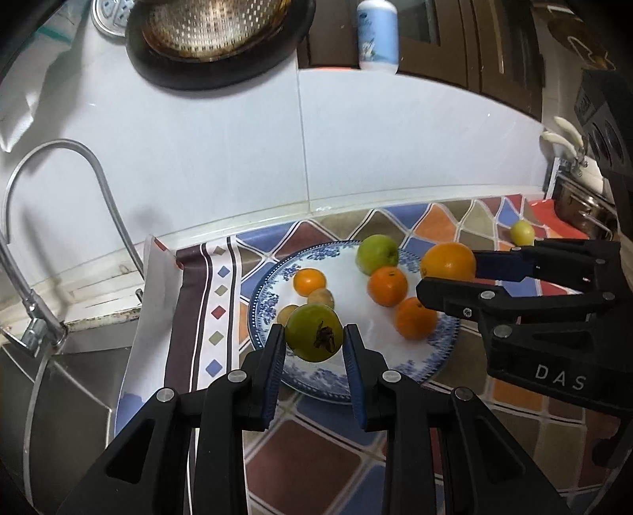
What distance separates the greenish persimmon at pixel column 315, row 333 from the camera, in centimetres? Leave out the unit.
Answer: 10.4
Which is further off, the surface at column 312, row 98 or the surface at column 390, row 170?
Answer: surface at column 390, row 170
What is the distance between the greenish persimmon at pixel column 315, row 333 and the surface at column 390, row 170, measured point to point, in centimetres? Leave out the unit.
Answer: 31.6
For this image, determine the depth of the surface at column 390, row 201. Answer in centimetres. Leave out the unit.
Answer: 35.8
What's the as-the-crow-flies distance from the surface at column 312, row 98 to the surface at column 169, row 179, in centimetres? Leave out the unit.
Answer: 21.0
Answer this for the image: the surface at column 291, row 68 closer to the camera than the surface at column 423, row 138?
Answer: Yes
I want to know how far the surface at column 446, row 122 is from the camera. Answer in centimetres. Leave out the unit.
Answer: 30.2
